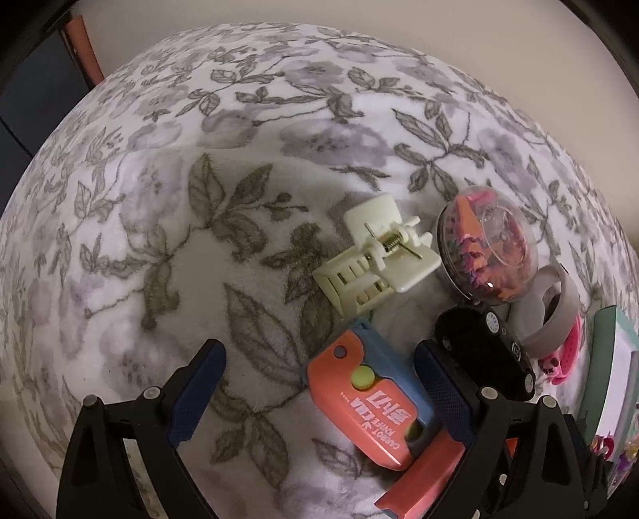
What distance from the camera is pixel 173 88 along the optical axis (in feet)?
0.599

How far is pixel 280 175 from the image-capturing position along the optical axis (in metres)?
0.139

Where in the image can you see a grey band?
(555, 310)

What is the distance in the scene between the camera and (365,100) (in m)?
0.170

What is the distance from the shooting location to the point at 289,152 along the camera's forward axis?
0.487 feet

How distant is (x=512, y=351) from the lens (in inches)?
3.37

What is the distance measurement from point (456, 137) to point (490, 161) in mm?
37

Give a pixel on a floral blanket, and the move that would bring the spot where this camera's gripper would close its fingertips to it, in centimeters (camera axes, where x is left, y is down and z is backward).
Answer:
(200, 248), offset (6.6, -5.0, 0.4)

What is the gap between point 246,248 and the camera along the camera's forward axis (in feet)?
0.418

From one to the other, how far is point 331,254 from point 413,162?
0.305 ft

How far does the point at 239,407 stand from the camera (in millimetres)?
104

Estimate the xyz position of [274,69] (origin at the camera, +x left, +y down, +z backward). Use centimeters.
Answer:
(4.6, -21.4, -18.7)

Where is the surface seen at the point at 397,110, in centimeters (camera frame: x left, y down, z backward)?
(-6.7, -14.0, -16.8)

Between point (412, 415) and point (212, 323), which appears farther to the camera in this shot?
point (212, 323)

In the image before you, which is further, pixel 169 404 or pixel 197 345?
pixel 197 345

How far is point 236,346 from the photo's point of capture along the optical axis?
0.113m

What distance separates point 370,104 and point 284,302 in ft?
0.577

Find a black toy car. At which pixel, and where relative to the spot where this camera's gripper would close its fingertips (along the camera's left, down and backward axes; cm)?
(487,350), offset (-8.0, 0.1, 3.9)

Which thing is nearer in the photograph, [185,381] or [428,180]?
[185,381]

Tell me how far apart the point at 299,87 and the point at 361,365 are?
0.735 ft
